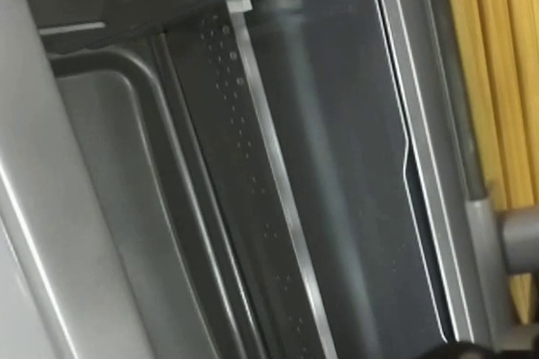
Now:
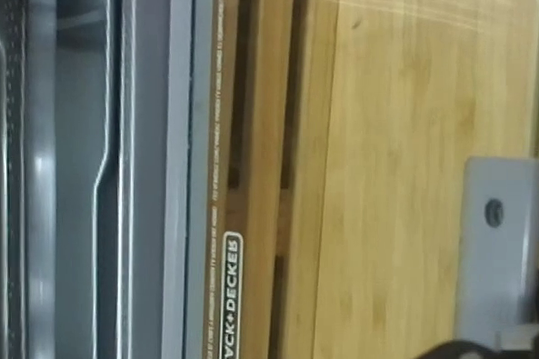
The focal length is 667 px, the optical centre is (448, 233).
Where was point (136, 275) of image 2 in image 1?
[457, 232]
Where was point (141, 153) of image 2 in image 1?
[434, 131]
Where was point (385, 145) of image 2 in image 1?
out of view
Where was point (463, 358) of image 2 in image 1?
on the gripper
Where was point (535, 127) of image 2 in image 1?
out of view
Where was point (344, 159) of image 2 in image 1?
out of view
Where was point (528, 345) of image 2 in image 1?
on the gripper
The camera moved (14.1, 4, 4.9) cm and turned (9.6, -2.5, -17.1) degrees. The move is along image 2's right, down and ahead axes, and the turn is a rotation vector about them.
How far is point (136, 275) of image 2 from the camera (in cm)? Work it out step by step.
Same point in image 1: (457, 232)
Lens distortion: small
Without the rotation = (457, 232) rotated by (-9.6, 2.5, 17.1) degrees = (469, 350)
Shift in x = 469 - 136 = 333 px
Pixels from centre = 469 - 448 = 21 px
Depth = (focal length × move right - pixels from centre × move ahead) / shift = (667 × 14.1 - 21 × 4.9) / 333 = (9404.7 - 102.9) / 333 = 9301.8 / 333 = 27.9 cm
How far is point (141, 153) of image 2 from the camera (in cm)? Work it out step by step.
Same point in image 1: (434, 131)
Lens distortion: small
Without the rotation = (434, 131) rotated by (-9.6, 2.5, 17.1) degrees = (477, 247)
Shift in x = 477 - 141 = 336 px
Pixels from centre = 477 - 448 = 29 px
Depth = (focal length × move right - pixels from centre × move ahead) / shift = (667 × 14.1 - 29 × 4.9) / 336 = (9404.7 - 142.1) / 336 = 9262.6 / 336 = 27.6 cm
